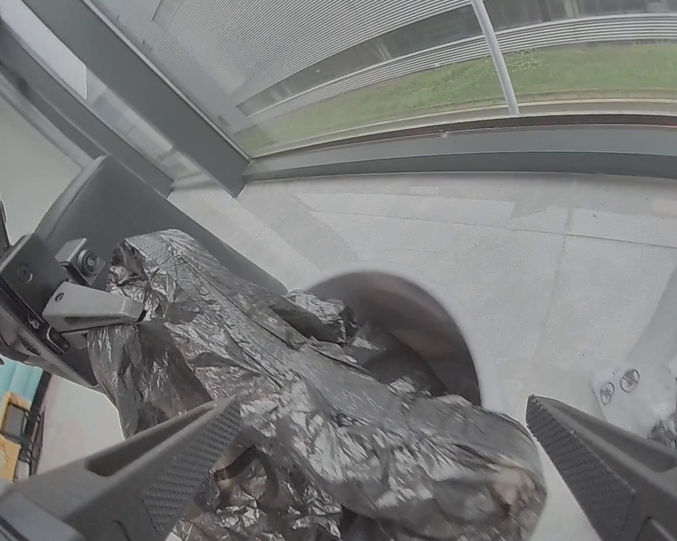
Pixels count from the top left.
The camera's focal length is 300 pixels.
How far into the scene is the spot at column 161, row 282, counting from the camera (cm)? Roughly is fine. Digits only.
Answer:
15
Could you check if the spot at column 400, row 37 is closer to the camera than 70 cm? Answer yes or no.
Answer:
yes
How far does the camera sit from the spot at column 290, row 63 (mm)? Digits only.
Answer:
628
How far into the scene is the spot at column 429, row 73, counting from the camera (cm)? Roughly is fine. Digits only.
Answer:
48
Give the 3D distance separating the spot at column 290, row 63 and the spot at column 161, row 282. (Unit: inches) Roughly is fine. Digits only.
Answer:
27
